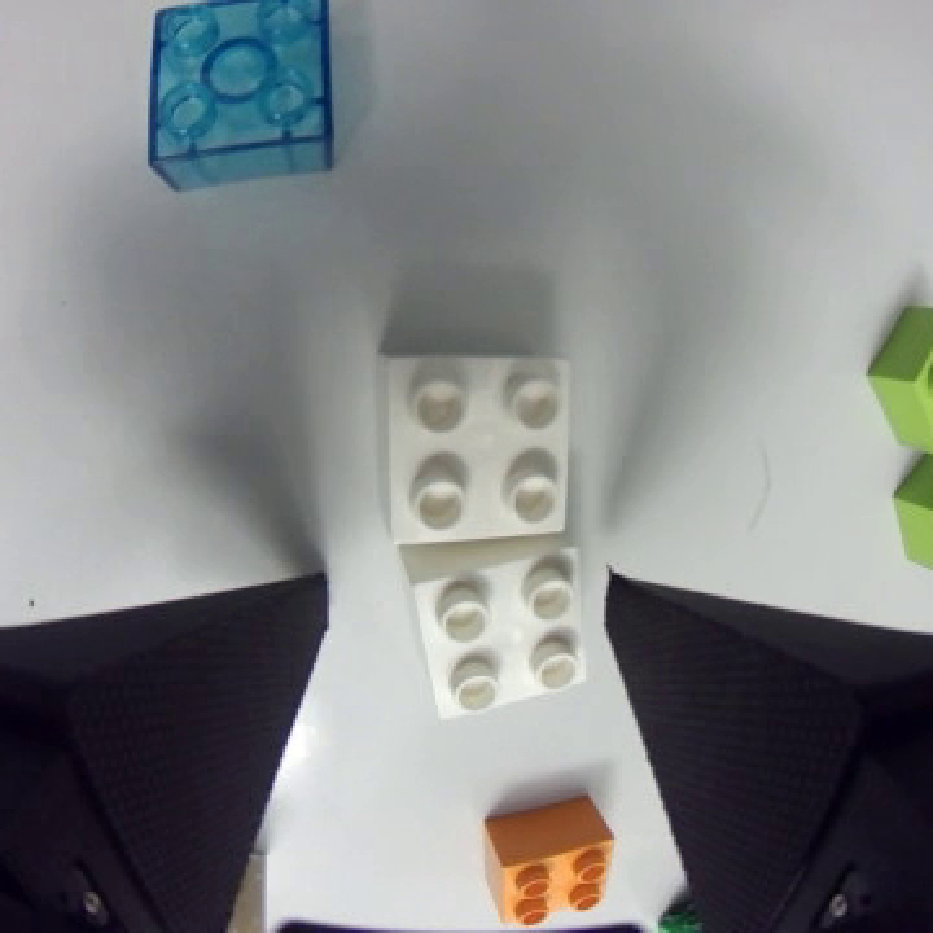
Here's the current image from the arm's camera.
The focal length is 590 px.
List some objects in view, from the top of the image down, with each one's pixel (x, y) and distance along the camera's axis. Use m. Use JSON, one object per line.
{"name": "translucent blue toy brick", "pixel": [239, 86], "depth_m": 0.077}
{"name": "white toy brick", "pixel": [475, 447], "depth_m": 0.097}
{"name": "white toy brick", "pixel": [501, 633], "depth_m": 0.105}
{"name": "orange toy brick", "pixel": [540, 861], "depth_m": 0.122}

